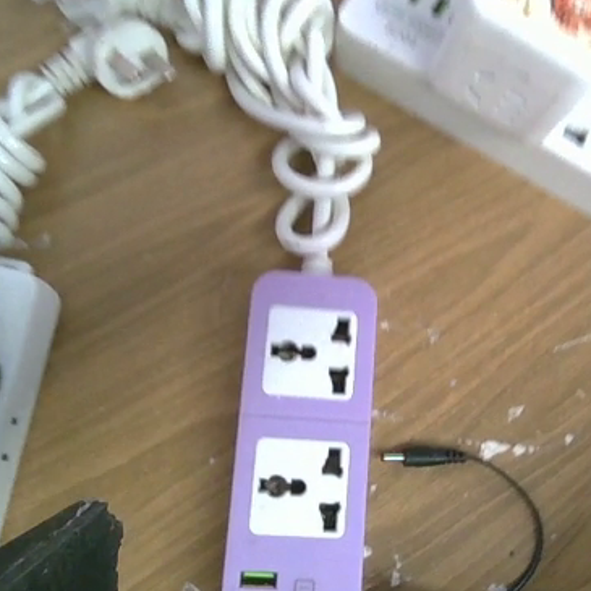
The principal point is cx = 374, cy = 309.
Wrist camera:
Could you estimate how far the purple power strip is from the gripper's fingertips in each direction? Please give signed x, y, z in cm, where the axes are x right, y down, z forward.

(-3.0, 5.8, 12.7)

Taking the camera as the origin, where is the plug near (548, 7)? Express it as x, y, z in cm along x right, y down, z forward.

(6.0, -10.4, 21.8)

